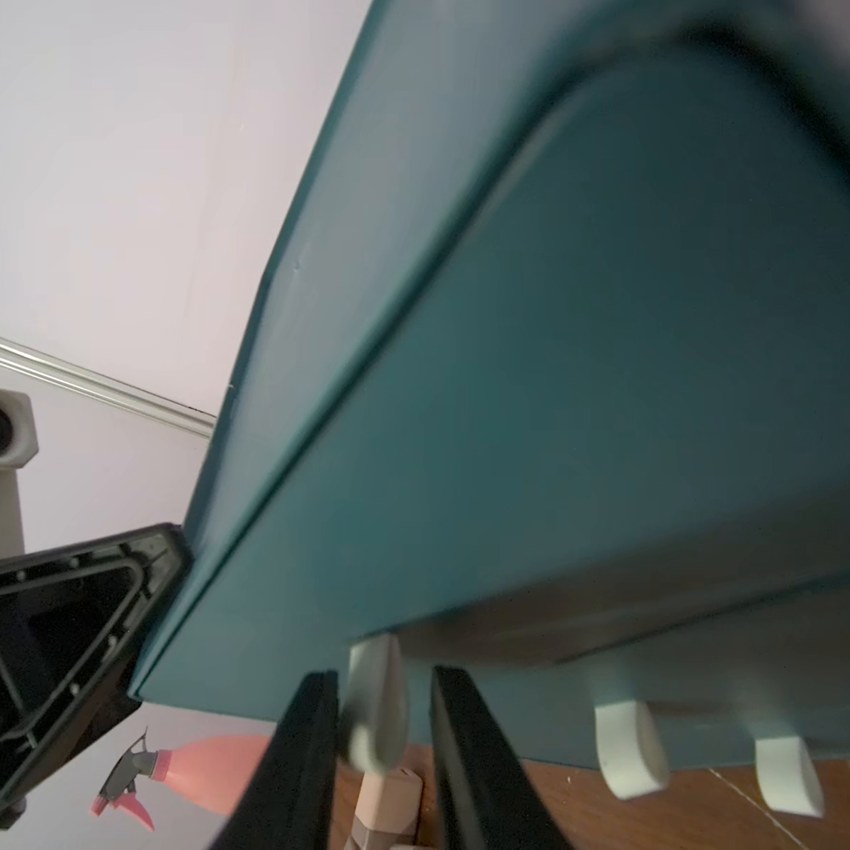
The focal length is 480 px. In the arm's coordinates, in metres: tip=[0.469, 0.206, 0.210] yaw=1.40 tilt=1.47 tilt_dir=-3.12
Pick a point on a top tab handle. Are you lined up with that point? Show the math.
Top tab handle: at (375, 707)
Where the gripper would land if it went straight down: (606, 761)
Offset right in the image ≈ 0.009 m (as if seen from straight overhead; perspective puts the point's pixel left of the landing spot)
Offset up in the image ≈ -0.005 m (as if seen from straight overhead; perspective puts the point's pixel above the landing spot)
Image right, in the arm's axes = (cos(yaw), sin(yaw)) = (cos(1.40), sin(1.40)) = (0.170, 0.985)
Image up, in the arm's axes = (-sin(yaw), cos(yaw)) = (-0.985, 0.170)
Move = offset right · image right + offset up · image up = 0.009 · (0.170, 0.985) + (-0.005) · (-0.985, 0.170) = (0.006, 0.008) m
New position = tip + move = (0.469, 0.206) + (0.006, 0.008) = (0.475, 0.214) m
Distance to move = √(0.006² + 0.008²) = 0.010 m
Lined up (within 0.02 m)? 0.010 < 0.02, so yes
